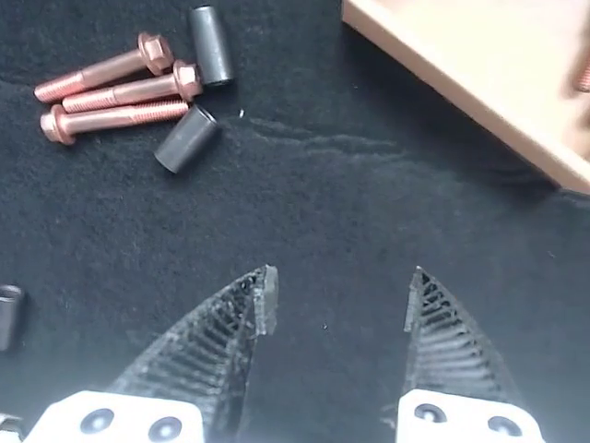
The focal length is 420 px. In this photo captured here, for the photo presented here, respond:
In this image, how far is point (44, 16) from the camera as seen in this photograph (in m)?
0.225

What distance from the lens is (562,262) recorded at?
0.239m

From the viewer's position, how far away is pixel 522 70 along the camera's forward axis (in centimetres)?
21.9

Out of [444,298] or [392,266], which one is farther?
[392,266]

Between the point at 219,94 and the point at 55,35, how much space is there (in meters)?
0.093

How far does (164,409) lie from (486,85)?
0.713 ft

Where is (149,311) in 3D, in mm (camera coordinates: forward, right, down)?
(255, -86, 59)

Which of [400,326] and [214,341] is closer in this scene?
[214,341]

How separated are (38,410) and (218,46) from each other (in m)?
0.253

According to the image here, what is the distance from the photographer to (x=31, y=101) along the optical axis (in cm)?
23.4

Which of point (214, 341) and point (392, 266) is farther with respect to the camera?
point (392, 266)

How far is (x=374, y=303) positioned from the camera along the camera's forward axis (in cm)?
24.8

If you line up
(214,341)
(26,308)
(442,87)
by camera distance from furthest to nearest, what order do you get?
(26,308) > (442,87) > (214,341)

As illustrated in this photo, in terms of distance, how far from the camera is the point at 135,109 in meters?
0.226

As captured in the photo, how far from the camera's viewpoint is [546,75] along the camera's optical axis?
21.8cm

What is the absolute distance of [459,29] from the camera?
0.711 feet

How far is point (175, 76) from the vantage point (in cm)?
21.6

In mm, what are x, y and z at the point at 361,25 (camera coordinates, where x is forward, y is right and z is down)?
(203, 34, -92)

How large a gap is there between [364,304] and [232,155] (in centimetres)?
11.6

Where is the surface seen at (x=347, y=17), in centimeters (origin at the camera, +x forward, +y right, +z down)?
(20.8, 2.7, -9.8)

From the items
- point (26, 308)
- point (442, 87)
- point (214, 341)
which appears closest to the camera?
point (214, 341)

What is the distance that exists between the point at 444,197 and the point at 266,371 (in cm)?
14.8

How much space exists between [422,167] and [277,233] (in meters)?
0.090
